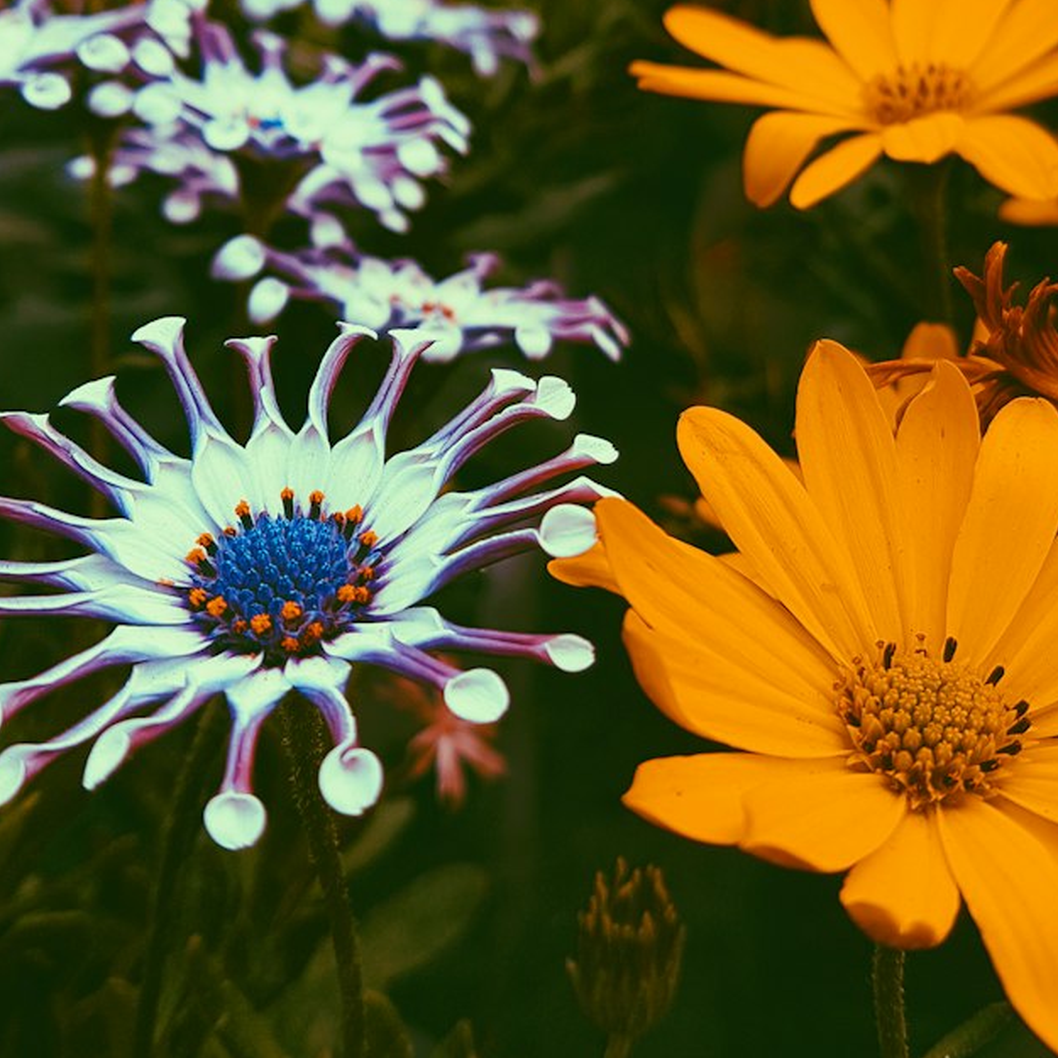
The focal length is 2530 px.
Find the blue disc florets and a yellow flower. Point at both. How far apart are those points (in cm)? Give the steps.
Blue disc florets: pixel (281, 578), depth ≈ 19.1 cm
Yellow flower: pixel (977, 698), depth ≈ 20.1 cm
Offset across the image ≈ 5.5 cm
Depth offset = 20.1 − 19.1 = 1.0 cm
Total distance = √(offset across the image² + depth offset²) = √(5.5² + 1.0²) = 5.6 cm
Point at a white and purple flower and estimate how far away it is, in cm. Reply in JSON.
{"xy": [271, 564], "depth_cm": 19.2}
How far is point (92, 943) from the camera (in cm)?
23.7
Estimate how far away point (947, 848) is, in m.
0.19
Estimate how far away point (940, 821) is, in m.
0.19
